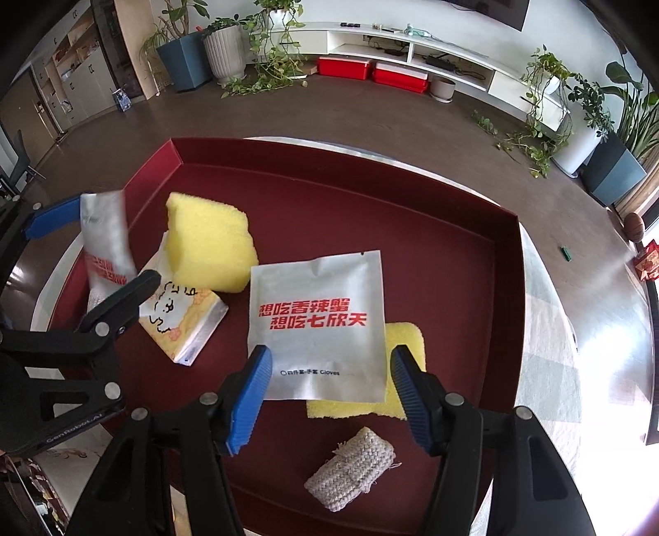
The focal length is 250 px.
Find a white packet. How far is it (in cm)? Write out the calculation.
Position in the image: (316, 313)
Edges: (313, 260), (318, 399)
Size in the image = √((318 − 313)² + (399 − 260)²) = 139 px
Actual size ≈ 7.6 cm
Distance = focal length × actual size / size in the image = 250 × 7.6 / 139 = 13.7 cm
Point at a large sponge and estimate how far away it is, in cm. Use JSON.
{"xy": [209, 248], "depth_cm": 13.4}
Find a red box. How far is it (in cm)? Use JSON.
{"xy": [392, 75], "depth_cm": 113.9}
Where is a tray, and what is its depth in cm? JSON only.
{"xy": [449, 246], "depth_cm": 18.9}
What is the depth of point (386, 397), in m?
0.120
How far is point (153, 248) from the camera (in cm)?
18.9
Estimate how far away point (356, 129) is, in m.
0.992
